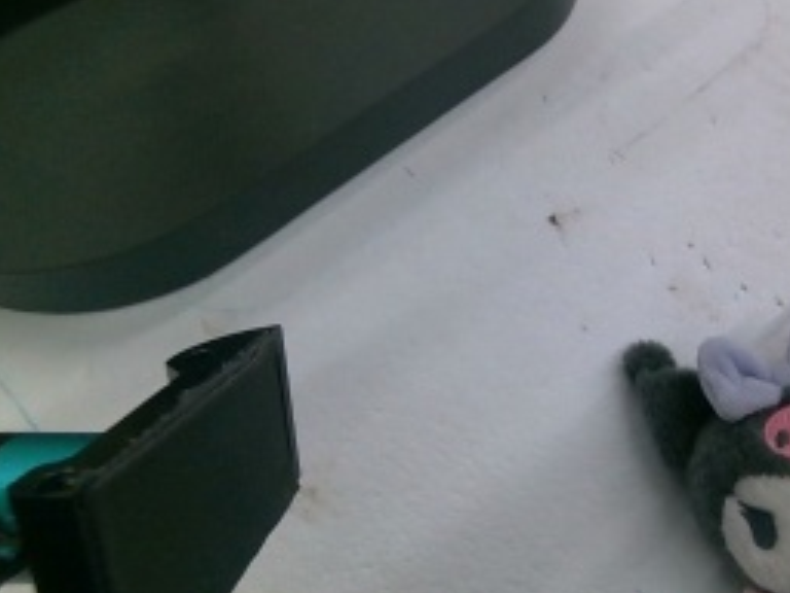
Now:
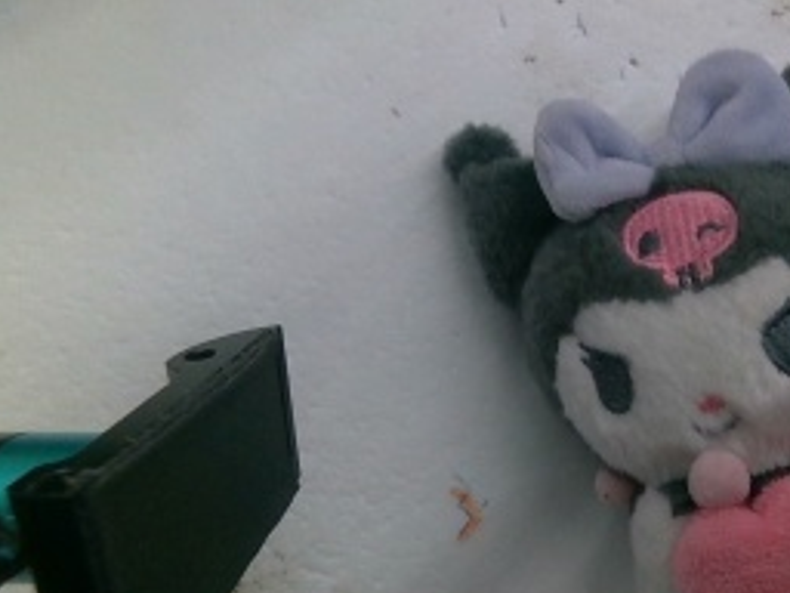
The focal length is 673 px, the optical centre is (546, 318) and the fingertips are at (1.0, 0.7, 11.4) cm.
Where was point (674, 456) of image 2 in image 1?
out of view
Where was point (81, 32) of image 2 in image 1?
[382, 276]
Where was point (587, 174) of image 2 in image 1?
[738, 390]
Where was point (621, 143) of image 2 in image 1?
[755, 367]
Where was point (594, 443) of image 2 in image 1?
[747, 568]
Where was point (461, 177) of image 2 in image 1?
[637, 378]
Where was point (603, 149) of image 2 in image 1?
[743, 371]
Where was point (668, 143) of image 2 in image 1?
[787, 368]
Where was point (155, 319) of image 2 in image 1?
[435, 474]
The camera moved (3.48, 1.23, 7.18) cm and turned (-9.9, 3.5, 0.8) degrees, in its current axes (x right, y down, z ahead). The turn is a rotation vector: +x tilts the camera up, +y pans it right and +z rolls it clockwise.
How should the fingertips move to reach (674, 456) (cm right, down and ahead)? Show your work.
In image 1: out of view, so can't triangulate
Depth by eye ≈ 11.2 cm
Right of the camera = (x − centre x) × depth ÷ focal length = (674 − 546) × 11.2 ÷ 673 = 2.1 cm
Down from the camera = (y − centre y) × depth ÷ focal length = (456 − 318) × 11.2 ÷ 673 = 2.3 cm
Offset = (right, down, depth) − fingertips = (2.1, 2.3, 11.2) − (1.0, 0.7, 11.4) = (1.1, 1.6, -0.2) cm
Between the fingers? maybe
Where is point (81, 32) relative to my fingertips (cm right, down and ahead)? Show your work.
In image 1: (382, 276)
Lens distortion: small
With the camera's turn undone = (382, 276) rotated by (9.9, -3.5, -0.8) degrees = (331, 158)
Disparity in x = 331 − 81 = 250 px
Pixels from centre = 331 − 546 = -215 px
Depth = (focal length × move right − pixels from centre × move ahead) ÷ disparity = (673 × 3.48 − (-215) × 7.18) ÷ 250 = (2342.04 − (-1543.7)) ÷ 250 = 3885.74 ÷ 250 = 15.5 cm
Right of the camera ≈ -10.9 cm
Down from the camera ≈ -6.7 cm
Offset = (right, down, depth) − fingertips = (-10.9, -6.7, 15.5) − (1.0, 0.7, 11.4) = (-11.9, -7.4, 4.1) cm
Between the fingers? no
